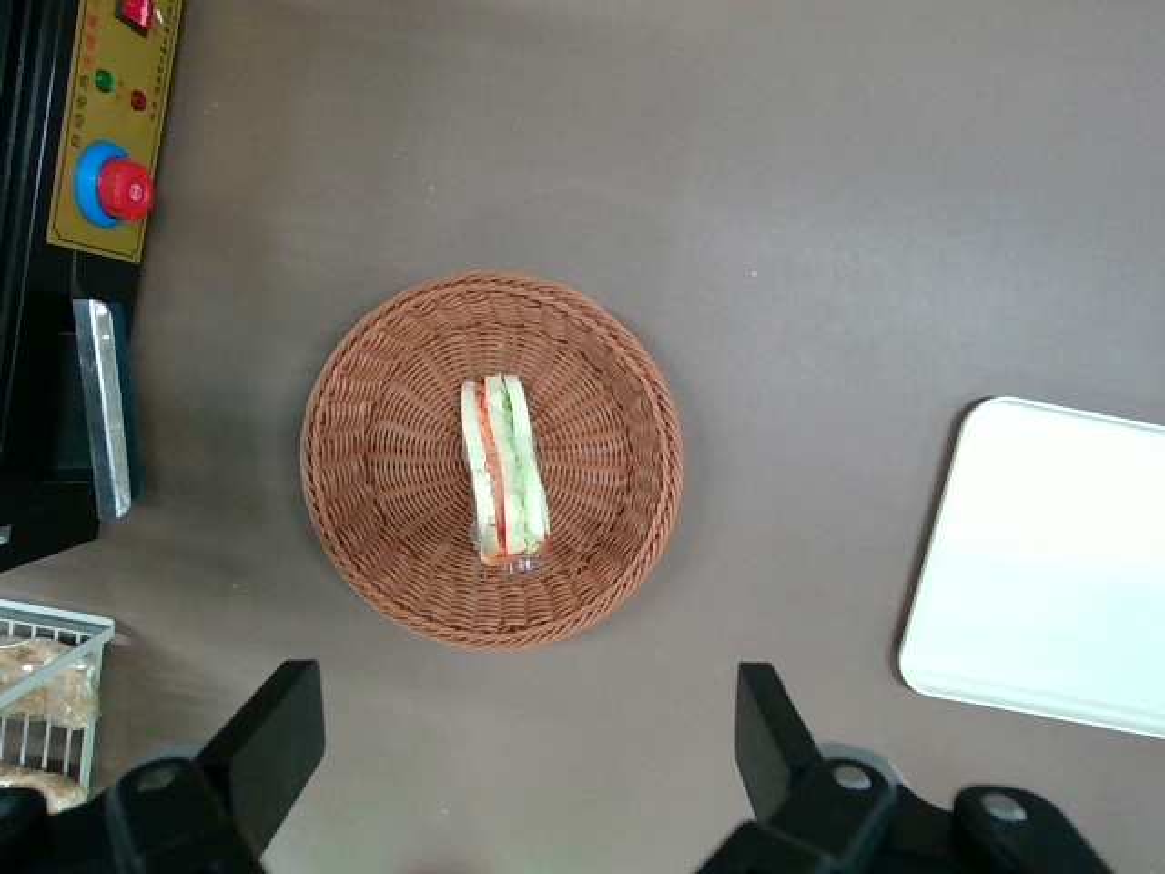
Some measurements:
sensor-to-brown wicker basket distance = 59 cm.
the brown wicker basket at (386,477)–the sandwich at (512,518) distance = 15 cm.
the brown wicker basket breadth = 29 cm.
